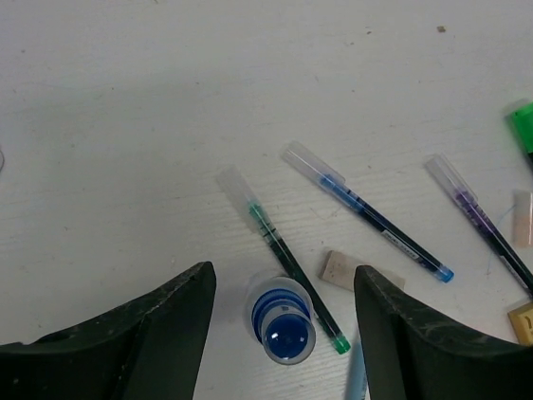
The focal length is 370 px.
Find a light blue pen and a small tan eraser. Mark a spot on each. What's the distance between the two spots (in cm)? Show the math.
Light blue pen: pixel (298, 155), depth ≈ 25.3 cm
Small tan eraser: pixel (529, 319), depth ≈ 25.1 cm
Offset across the image ≈ 19.3 cm
Depth offset = 25.3 − 25.1 = 0.2 cm
Distance = √(offset across the image² + depth offset²) = √(19.3² + 0.2²) = 19.3 cm
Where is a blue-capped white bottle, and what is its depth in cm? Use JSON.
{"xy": [279, 303], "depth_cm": 13.3}
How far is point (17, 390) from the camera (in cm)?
5.0
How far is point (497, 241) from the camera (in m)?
0.258
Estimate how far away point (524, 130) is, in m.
0.263
